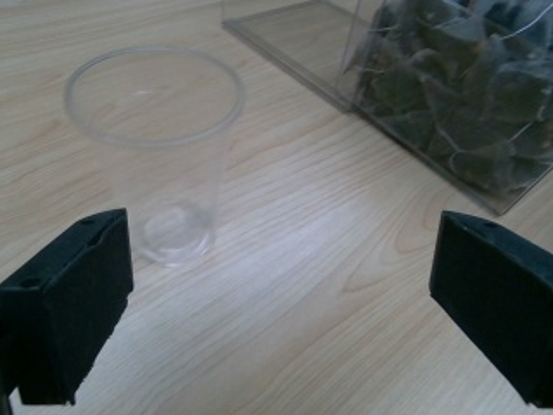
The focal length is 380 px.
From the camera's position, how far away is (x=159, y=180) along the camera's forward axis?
14.3 centimetres

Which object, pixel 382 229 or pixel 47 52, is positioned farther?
pixel 47 52

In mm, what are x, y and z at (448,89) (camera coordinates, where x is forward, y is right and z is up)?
(250, 110, 76)

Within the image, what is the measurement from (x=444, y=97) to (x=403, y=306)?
5.54 inches

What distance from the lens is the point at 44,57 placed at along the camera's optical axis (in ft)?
1.03

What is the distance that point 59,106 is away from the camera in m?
0.27

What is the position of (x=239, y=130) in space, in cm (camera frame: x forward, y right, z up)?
(28.5, -2.9, 5.9)

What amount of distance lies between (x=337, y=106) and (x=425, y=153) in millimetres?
81

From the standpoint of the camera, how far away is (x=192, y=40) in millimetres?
368

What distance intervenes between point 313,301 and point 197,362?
0.219 ft

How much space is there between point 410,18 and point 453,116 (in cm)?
7.1

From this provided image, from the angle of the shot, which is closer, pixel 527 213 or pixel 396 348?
pixel 396 348

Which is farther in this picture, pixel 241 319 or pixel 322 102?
pixel 322 102

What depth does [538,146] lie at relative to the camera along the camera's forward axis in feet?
0.75

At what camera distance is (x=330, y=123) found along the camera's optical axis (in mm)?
307

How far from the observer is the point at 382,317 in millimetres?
201

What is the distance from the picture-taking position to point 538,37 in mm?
225
